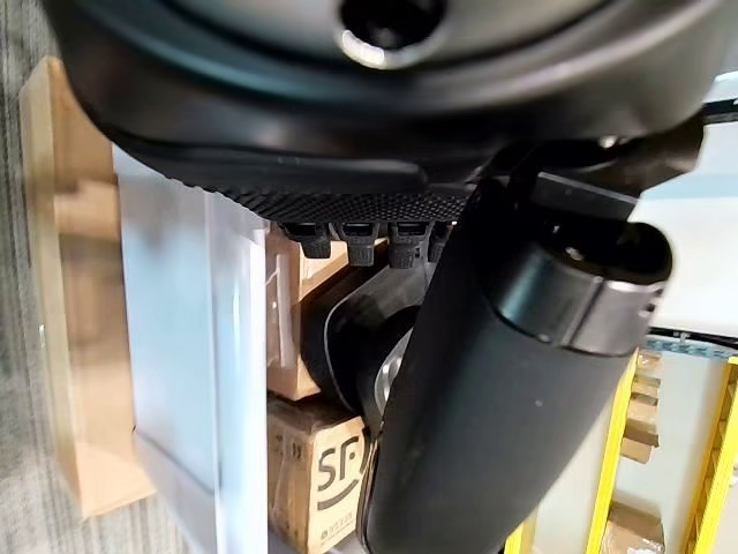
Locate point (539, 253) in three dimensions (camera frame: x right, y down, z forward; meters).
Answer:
(0.022, -0.006, 0.051)

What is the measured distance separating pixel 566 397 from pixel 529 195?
0.034 m

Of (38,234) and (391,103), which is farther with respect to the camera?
(38,234)

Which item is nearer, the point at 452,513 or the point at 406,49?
the point at 406,49

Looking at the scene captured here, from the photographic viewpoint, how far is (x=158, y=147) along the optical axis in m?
0.056

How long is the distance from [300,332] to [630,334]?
12.88 inches

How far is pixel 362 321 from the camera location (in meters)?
0.355

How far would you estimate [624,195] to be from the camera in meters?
0.056

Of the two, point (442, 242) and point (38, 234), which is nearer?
point (442, 242)

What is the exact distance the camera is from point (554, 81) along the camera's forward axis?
4.3 cm

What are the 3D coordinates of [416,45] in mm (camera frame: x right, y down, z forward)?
(3, -30, 42)

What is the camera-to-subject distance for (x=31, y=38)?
1.467ft

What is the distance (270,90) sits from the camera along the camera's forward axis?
0.046 meters

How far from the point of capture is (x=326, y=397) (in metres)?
0.373

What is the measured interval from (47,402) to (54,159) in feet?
1.202

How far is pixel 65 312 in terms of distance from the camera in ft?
1.287

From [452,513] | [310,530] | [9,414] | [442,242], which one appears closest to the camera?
[452,513]

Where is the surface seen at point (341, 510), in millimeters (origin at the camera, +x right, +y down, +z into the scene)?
(-51, 241, 384)

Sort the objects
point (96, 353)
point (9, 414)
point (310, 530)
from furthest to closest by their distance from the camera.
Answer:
point (9, 414) → point (96, 353) → point (310, 530)

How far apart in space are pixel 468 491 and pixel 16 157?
26.67 inches

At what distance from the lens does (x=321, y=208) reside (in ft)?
0.291

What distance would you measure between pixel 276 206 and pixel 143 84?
4.8 centimetres

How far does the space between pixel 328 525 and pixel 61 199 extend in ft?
1.495
